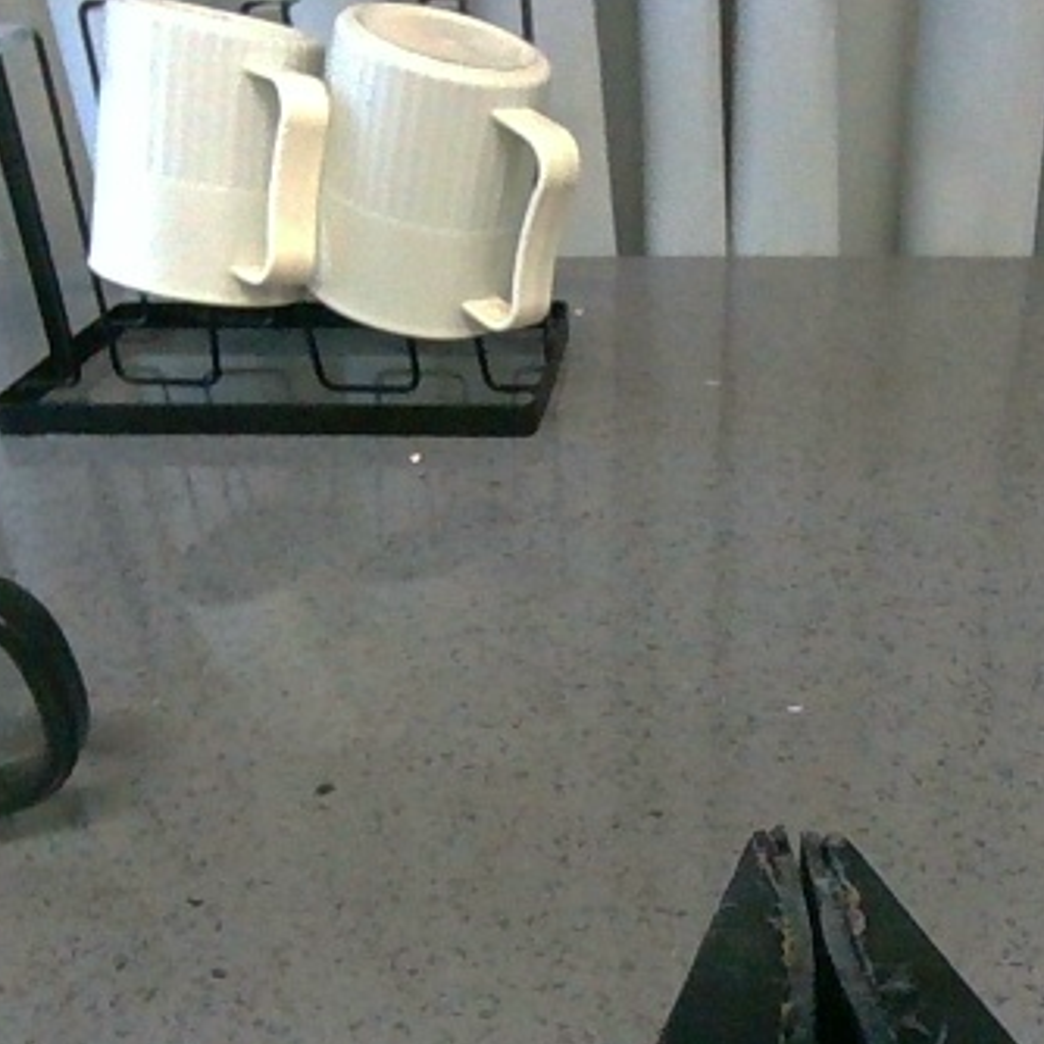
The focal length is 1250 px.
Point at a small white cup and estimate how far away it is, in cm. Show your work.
Position in the image: (207, 126)
Edge pixels: (200, 300), (219, 10)
Span in pixels = √((219 - 200)² + (300 - 10)²) = 291 px
Physical span ≈ 10.0 cm
Distance = focal length · physical span / span in pixels = 1250 · 10.0 / 291 = 43.0 cm
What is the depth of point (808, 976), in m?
0.079
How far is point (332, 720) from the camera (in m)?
0.341
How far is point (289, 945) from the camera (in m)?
0.272
